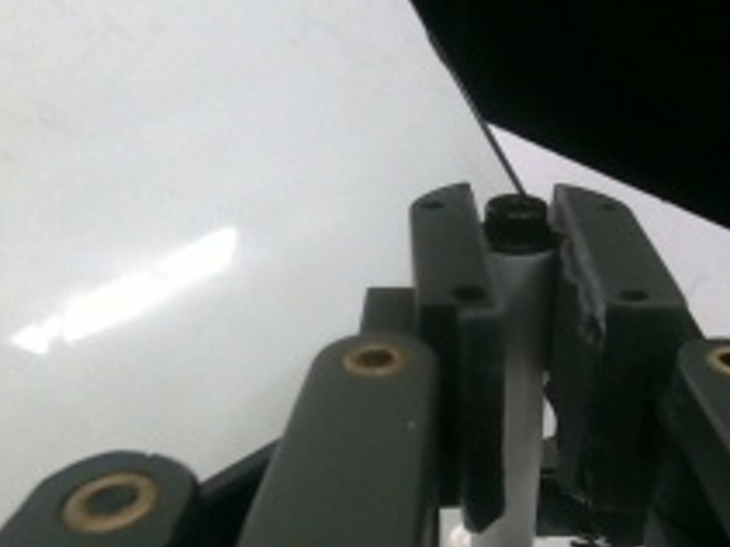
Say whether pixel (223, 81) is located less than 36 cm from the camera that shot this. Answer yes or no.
yes
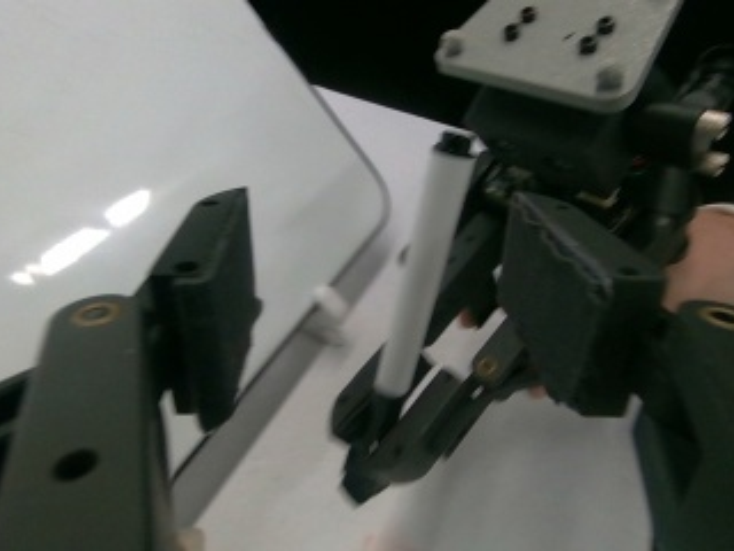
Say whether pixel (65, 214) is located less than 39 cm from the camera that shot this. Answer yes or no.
yes
